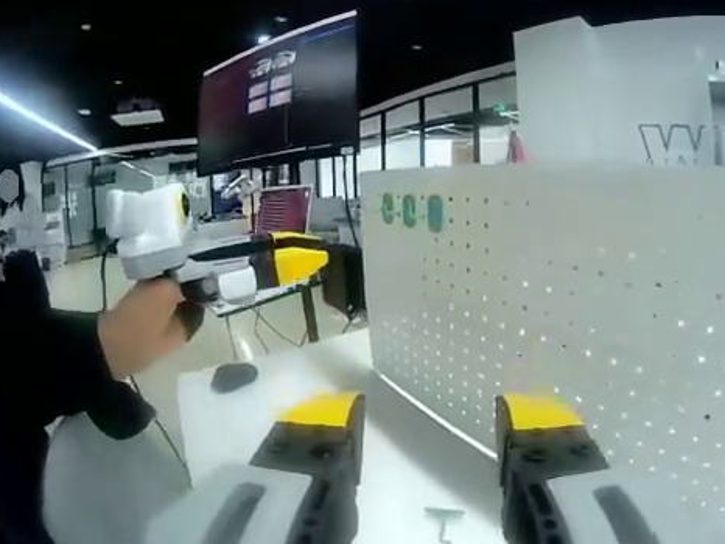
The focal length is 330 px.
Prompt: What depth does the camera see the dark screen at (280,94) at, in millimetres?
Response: 713 millimetres

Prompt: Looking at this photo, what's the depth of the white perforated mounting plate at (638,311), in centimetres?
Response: 18.5 centimetres

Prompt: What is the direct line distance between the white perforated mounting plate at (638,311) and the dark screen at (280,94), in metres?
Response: 0.824 metres

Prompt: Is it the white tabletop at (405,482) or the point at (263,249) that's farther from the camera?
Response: The white tabletop at (405,482)

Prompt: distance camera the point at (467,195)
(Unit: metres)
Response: 0.327 metres

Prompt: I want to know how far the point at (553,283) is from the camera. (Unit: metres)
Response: 0.255 metres

